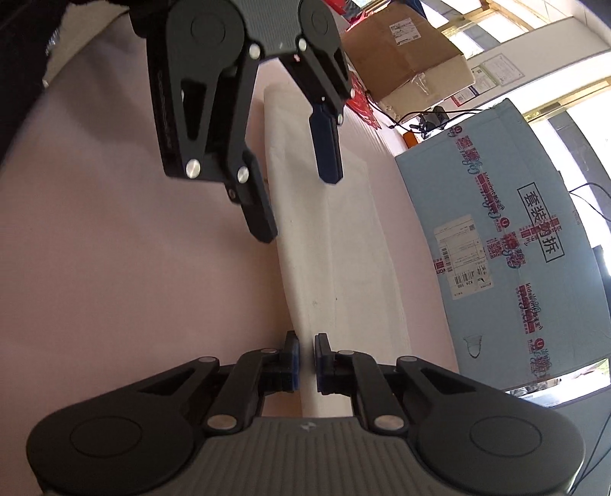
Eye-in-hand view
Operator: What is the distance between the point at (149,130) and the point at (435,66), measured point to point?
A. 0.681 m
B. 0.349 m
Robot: A
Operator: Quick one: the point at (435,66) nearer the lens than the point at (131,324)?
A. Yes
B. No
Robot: B
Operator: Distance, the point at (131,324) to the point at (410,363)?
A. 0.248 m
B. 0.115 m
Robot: B
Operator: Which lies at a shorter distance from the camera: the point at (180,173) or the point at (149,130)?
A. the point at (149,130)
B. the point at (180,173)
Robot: B
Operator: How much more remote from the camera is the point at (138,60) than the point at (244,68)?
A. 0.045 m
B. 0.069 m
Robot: A
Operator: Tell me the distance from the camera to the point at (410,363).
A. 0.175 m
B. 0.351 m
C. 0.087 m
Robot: C
